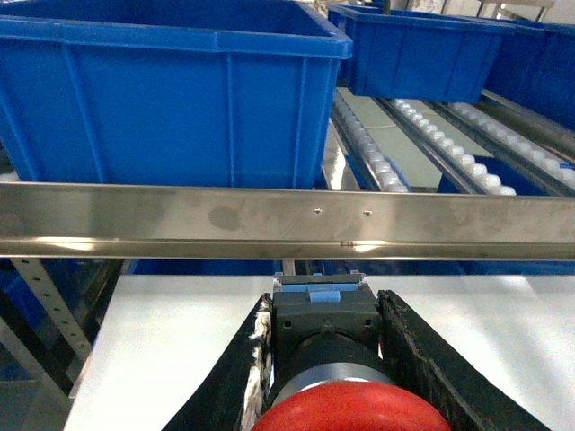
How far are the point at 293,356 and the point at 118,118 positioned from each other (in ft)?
1.087

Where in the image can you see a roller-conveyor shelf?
(387,152)

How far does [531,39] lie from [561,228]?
56.1cm

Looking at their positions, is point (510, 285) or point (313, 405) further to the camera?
point (510, 285)

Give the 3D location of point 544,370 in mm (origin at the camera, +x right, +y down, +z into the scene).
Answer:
(318, 188, 462)

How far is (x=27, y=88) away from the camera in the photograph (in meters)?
0.317

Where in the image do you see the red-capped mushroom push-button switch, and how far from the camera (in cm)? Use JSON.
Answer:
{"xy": [337, 409], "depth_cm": 6.0}

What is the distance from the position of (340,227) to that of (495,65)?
747 mm

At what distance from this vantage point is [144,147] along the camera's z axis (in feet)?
1.186

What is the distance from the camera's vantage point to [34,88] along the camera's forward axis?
12.51 inches

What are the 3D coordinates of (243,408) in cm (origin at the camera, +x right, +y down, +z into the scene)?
(-0.9, 3.2, 6.3)

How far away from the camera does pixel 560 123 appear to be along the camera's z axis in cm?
73.8

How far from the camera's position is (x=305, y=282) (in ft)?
0.345

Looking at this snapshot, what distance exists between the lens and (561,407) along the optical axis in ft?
1.400

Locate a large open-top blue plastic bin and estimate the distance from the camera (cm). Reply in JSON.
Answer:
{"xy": [171, 85], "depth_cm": 32.4}

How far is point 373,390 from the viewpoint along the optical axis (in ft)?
0.208

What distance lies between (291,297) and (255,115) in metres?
0.282

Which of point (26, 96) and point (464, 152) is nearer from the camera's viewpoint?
point (26, 96)

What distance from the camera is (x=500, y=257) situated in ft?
1.504

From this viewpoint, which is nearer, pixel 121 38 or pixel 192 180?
pixel 121 38
